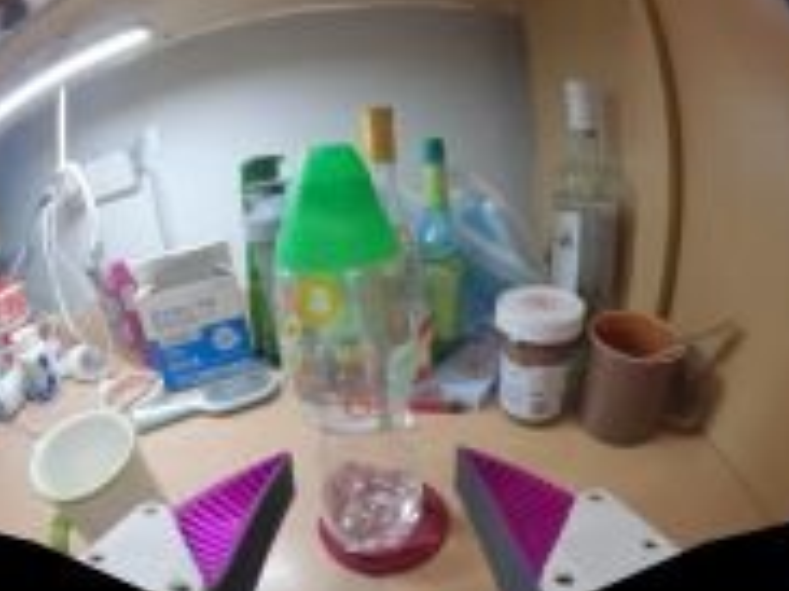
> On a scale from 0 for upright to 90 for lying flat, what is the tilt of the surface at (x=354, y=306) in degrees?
8°
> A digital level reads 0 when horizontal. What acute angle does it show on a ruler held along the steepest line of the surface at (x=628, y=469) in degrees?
0°
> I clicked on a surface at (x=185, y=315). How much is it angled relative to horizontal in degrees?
89°
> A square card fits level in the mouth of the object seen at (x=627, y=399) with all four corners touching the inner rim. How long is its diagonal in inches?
4 inches
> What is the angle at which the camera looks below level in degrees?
21°
